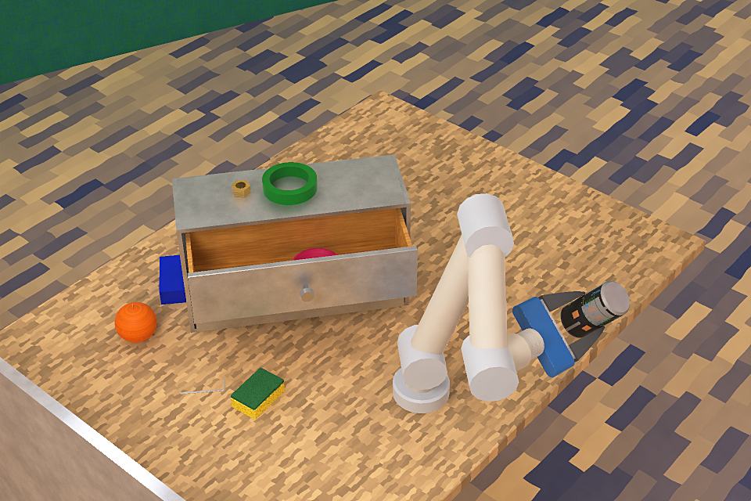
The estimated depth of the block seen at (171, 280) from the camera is 8 ft.
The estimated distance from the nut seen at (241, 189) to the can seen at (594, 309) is 2 ft.
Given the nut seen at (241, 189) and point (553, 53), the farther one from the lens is point (553, 53).
